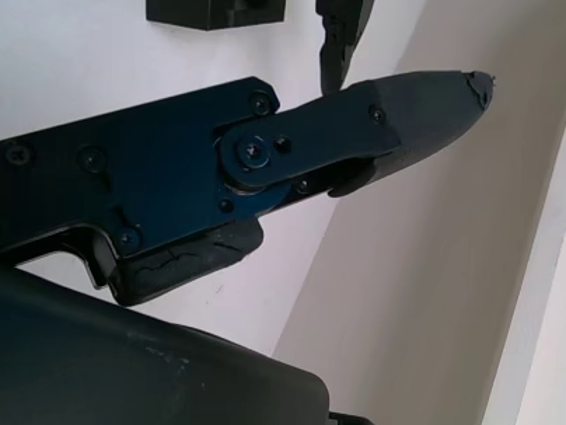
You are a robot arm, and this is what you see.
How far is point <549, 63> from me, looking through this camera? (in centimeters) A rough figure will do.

Approximately 67 cm.

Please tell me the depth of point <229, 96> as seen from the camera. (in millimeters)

Approximately 89 mm.

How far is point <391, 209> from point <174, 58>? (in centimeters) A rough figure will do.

Approximately 37 cm.

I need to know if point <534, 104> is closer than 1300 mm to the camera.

Yes.

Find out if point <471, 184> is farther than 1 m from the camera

No.

